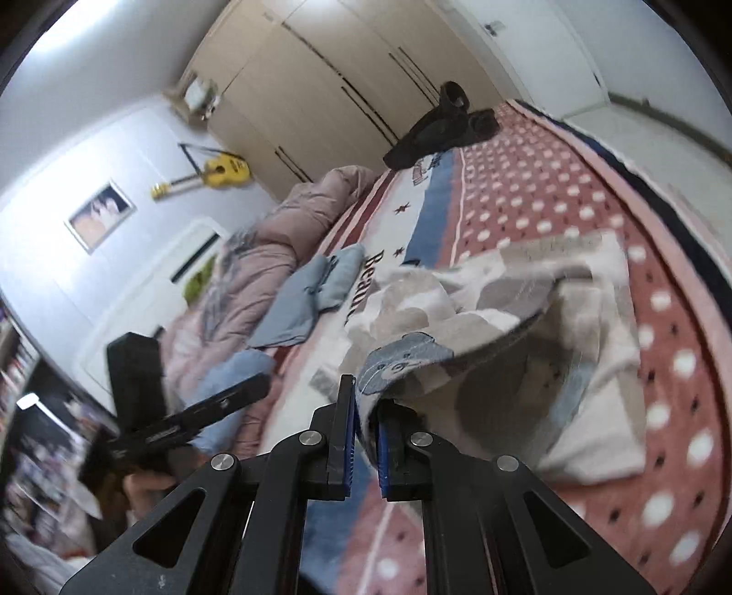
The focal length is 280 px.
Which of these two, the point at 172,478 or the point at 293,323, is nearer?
the point at 172,478

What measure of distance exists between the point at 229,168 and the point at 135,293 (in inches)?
54.97

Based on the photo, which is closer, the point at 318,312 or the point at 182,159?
the point at 318,312

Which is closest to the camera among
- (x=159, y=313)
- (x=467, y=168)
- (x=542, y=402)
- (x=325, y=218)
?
(x=542, y=402)

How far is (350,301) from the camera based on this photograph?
1.669 ft

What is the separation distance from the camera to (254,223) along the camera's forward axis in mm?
1037

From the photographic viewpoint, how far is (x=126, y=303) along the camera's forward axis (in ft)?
4.105

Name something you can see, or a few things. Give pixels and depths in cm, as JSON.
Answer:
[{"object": "yellow guitar", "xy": [215, 174], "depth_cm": 197.0}]

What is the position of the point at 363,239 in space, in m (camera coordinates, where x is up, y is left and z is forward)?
(0.190, -0.009, 0.718)

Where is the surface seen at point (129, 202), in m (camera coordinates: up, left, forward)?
(0.802, 1.679, 1.424)

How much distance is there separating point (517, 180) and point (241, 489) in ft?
1.694

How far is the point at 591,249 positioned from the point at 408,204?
1.795 ft

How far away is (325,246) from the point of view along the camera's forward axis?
38.05 inches

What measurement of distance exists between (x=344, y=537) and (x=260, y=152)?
2644mm

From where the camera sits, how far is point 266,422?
0.404 meters

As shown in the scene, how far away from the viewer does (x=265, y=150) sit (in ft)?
6.797

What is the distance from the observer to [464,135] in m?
0.672

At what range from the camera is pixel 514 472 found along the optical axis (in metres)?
0.059
